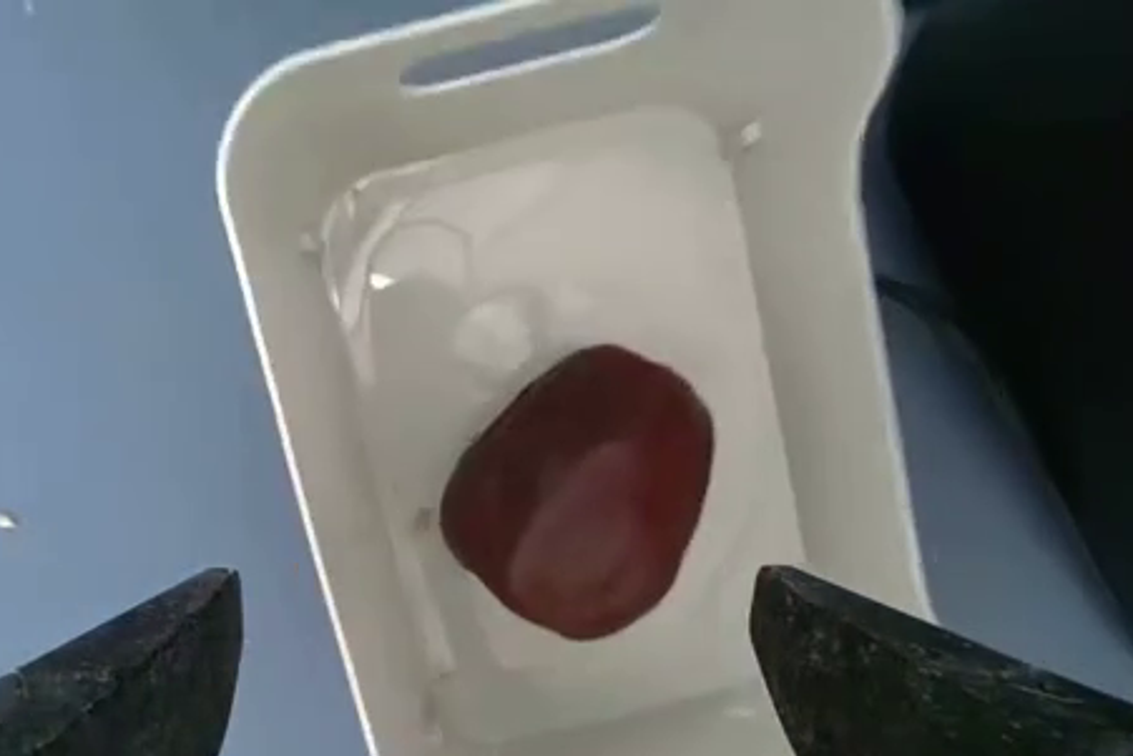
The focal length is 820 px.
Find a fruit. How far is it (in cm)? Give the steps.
Pixel: (584, 491)
Endpoints: (495, 597), (692, 388)
Span in the image = sqrt((692 - 495)^2 + (597 - 388)^2) = 287 px
Real span: about 7.2 cm
Distance from the camera = focal length * real span / span in the image = 820 * 7.2 / 287 = 20.6 cm
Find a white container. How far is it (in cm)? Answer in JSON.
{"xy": [295, 174], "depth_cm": 19.7}
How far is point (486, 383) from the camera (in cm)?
24.0
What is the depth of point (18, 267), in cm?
23.6
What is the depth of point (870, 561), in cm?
21.2
